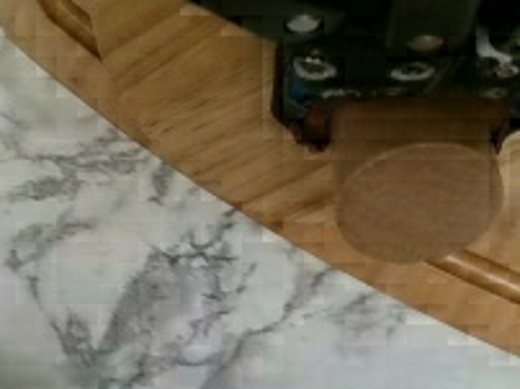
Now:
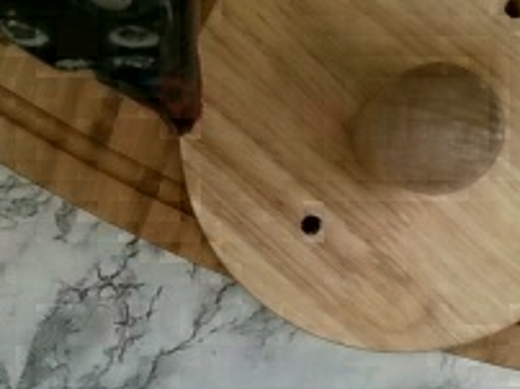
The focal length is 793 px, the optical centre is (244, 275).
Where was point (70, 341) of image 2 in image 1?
[156, 307]
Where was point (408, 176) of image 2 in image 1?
moved
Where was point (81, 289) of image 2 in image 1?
[171, 256]
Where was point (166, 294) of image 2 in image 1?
[259, 272]
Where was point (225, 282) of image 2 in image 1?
[323, 267]
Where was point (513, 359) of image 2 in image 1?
out of view
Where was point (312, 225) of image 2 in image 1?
moved
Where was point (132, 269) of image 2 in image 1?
[226, 241]
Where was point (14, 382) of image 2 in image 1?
[95, 342]
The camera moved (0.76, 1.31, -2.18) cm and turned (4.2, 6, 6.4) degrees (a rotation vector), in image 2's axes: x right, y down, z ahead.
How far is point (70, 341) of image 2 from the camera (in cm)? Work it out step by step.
Same point in image 1: (156, 307)
Lens distortion: small
Corrected for the turn = (156, 307) rotated by (-4.2, -6, -6.4) degrees = (77, 381)
Parallax in y = 381 - 341 = 40 px
Pixels from centre = 381 - 275 = 106 px
Depth = (focal length × move down - pixels from centre × move ahead) / parallax = (793 × 1.31 - 106 × (-2.18)) / 40 = (1038.83 - (-231.08)) / 40 = 1269.91 / 40 = 31.7 cm
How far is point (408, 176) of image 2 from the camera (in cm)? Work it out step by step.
Same point in image 1: it moved, so can't triangulate
Depth ≈ 19.3 cm
